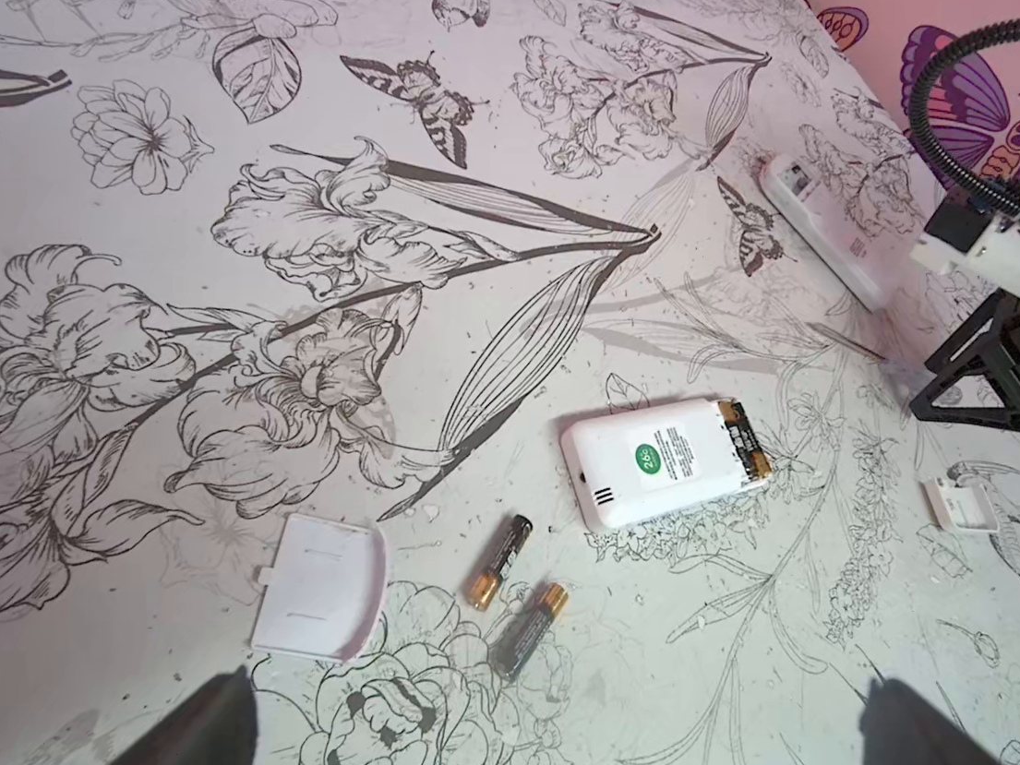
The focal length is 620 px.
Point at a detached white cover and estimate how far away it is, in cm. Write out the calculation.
Pixel: (323, 587)
Opposite edges: (259, 579), (383, 599)
Span in pixels = sqrt((383 - 259)^2 + (599 - 579)^2) = 126 px
Actual span ≈ 4.7 cm
Distance = focal length * actual span / span in pixels = 620 * 4.7 / 126 = 23.1 cm
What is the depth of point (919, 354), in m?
0.525
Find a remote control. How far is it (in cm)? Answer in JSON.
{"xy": [648, 462], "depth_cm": 32.4}
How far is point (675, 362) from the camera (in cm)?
39.3
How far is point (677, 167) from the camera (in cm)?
48.8
